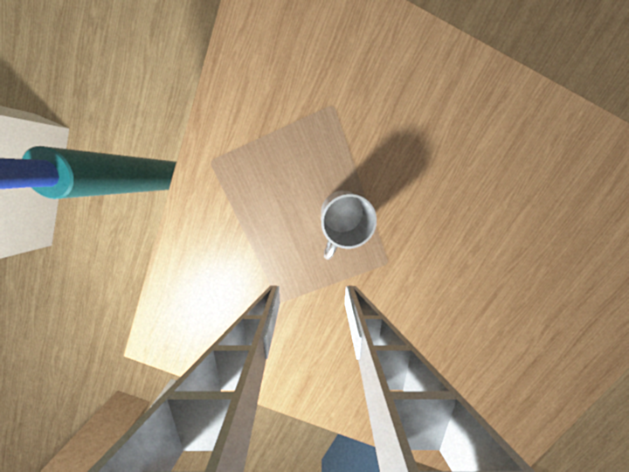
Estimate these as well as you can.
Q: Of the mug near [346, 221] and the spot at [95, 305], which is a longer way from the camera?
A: That's the spot at [95, 305].
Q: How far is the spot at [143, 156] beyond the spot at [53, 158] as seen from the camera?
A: I'd say 26.6 inches.
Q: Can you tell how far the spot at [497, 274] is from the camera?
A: Depth: 17.4 inches.
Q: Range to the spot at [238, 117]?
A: Estimated at 15.0 inches.
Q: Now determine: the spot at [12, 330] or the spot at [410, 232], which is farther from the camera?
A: It's the spot at [12, 330].
